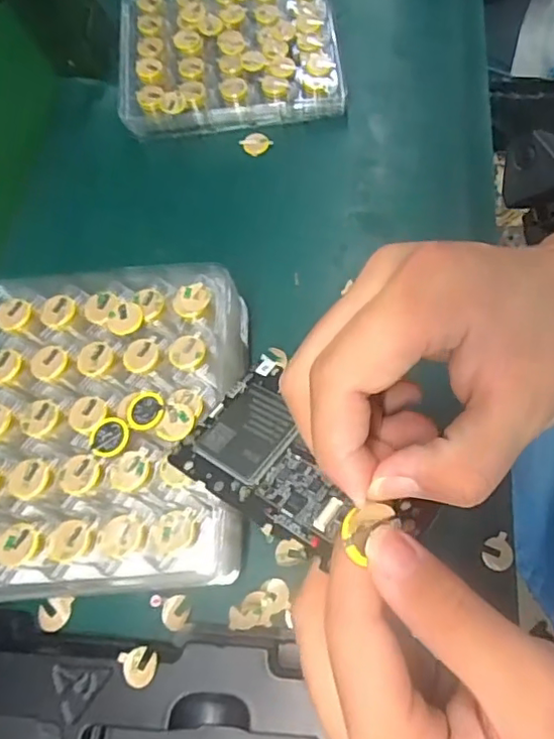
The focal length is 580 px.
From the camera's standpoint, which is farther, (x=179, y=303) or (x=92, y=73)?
(x=92, y=73)

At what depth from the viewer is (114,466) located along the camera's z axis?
1.059ft

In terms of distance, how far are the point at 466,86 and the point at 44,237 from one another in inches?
14.77

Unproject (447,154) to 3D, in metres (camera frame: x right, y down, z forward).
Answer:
(0.135, -0.169, 0.427)

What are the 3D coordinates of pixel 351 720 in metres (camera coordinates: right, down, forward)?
(0.025, 0.105, 0.185)

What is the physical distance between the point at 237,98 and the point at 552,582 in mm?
444

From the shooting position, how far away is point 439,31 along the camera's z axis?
0.459m

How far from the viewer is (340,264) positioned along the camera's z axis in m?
0.408

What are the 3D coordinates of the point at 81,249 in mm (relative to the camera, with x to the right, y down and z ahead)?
(-151, -101, 501)

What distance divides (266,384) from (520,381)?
13.7cm

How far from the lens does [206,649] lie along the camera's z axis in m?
0.324

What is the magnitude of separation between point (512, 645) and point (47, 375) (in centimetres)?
27.5

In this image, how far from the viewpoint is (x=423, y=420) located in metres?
0.218

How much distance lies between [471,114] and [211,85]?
206 mm

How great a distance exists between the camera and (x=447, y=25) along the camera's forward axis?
45.9 cm

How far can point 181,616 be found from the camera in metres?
0.348

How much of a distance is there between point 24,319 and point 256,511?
7.93 inches

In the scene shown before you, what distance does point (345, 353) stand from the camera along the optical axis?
176 millimetres

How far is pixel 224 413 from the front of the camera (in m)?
0.289
